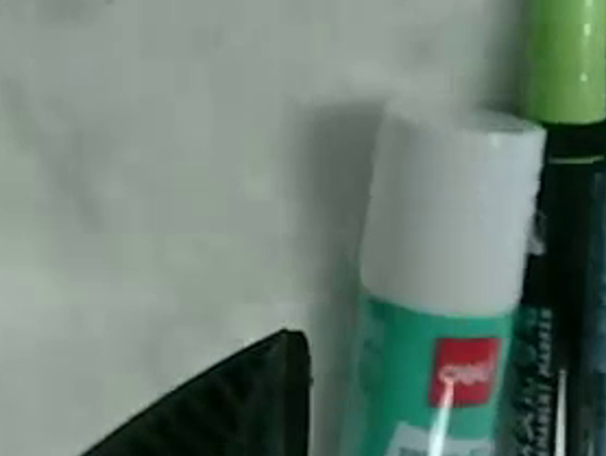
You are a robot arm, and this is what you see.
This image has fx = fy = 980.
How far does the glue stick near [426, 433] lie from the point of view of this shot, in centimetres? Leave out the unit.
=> 13.6
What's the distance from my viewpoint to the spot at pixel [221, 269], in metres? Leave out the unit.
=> 0.144
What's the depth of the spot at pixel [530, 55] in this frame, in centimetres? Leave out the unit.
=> 13.8
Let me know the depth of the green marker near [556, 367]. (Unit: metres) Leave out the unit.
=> 0.146
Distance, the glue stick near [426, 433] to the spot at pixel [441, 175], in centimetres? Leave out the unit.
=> 3.6
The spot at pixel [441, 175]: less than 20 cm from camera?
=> Yes.
